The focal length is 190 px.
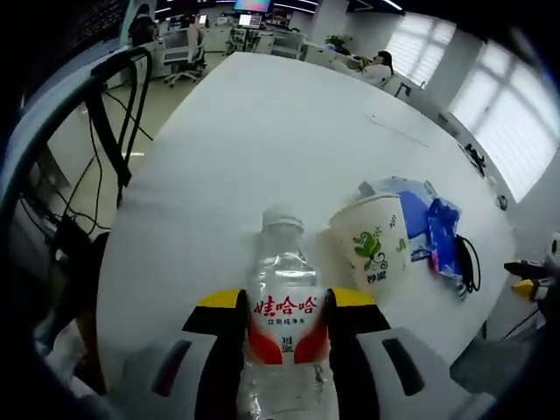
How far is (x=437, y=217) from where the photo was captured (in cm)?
23.3

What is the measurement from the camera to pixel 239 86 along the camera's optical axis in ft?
1.193

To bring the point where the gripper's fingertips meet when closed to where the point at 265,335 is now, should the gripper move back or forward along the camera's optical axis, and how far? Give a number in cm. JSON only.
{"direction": "back", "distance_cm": 4.0}

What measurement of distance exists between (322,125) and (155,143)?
29.2cm

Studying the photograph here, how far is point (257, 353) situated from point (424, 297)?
22.3 cm

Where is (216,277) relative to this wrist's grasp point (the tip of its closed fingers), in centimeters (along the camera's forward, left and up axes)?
(1.9, 5.7, -0.9)

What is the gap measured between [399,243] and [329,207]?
9.9cm

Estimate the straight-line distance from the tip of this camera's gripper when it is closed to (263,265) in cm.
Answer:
1.8

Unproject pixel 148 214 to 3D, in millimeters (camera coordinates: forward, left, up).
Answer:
(155, 145, -6)

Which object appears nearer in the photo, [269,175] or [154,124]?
[269,175]

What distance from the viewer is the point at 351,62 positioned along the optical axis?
7.350ft

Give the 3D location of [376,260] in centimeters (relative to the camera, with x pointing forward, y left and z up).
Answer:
(13.0, -7.1, -4.1)

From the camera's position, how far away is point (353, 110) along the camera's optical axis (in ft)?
1.403

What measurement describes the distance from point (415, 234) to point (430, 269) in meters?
0.062

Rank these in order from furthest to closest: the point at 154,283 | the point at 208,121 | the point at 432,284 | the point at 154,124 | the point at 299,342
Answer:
1. the point at 154,124
2. the point at 208,121
3. the point at 432,284
4. the point at 154,283
5. the point at 299,342

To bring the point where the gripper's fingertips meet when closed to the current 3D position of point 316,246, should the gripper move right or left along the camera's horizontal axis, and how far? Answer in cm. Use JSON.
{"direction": "right", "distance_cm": 3.3}

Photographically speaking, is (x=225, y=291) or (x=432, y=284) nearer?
(x=225, y=291)

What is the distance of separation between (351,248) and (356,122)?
35.4 cm

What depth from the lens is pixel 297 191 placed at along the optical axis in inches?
8.52

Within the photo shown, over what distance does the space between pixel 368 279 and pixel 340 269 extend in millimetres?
44

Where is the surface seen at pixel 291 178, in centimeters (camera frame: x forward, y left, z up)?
(22.5, -0.7, 3.6)

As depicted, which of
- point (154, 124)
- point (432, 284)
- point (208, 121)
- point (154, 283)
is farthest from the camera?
point (154, 124)

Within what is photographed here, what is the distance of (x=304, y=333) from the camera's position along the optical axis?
0.085 meters

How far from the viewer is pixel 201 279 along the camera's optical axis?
13.9 centimetres

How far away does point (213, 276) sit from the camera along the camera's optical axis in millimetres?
143

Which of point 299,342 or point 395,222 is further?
point 395,222

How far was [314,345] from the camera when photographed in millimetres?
83
